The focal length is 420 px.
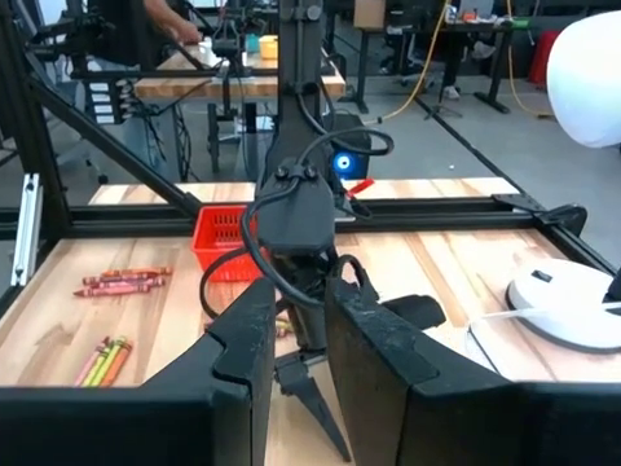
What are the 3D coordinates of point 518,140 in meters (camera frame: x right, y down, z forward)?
(1.707, -0.770, 3.663)

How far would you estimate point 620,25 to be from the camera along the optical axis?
40.2cm

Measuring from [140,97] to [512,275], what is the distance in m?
1.549

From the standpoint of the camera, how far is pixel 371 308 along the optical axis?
3.50 inches

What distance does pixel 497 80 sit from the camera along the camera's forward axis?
4.251 metres

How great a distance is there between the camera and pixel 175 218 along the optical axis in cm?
64.1

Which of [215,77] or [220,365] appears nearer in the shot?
[220,365]

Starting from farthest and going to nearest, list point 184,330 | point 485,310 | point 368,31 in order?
point 368,31
point 485,310
point 184,330

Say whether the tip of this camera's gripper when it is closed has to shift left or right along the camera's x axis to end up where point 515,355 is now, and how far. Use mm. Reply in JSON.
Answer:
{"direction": "right", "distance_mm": 209}

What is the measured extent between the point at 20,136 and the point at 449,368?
616mm

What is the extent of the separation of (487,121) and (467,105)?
0.494 m

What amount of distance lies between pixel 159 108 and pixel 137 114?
0.338ft

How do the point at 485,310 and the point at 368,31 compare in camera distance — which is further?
the point at 368,31

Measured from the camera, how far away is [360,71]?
14.055 ft

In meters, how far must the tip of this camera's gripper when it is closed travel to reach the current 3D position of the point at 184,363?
0.051

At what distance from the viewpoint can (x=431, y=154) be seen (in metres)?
3.226

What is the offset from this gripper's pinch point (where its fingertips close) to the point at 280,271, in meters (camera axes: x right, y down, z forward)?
(-0.025, 0.013, 0.233)

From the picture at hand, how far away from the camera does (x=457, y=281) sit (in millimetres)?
557

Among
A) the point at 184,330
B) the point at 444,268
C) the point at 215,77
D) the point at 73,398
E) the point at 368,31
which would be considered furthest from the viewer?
the point at 368,31

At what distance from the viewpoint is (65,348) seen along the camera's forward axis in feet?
1.385

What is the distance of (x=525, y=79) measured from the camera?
4.664m

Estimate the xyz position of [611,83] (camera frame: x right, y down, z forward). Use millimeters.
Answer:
(266, -133, 401)

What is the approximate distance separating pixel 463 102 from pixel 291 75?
4719 millimetres

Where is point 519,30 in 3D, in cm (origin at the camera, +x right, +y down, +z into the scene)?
(197.7, -193.3, 419.0)

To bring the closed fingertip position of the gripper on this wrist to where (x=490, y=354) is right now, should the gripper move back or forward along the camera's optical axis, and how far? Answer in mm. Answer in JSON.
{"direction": "forward", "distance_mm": 344}

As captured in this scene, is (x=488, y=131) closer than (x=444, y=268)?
No

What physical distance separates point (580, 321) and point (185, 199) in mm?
497
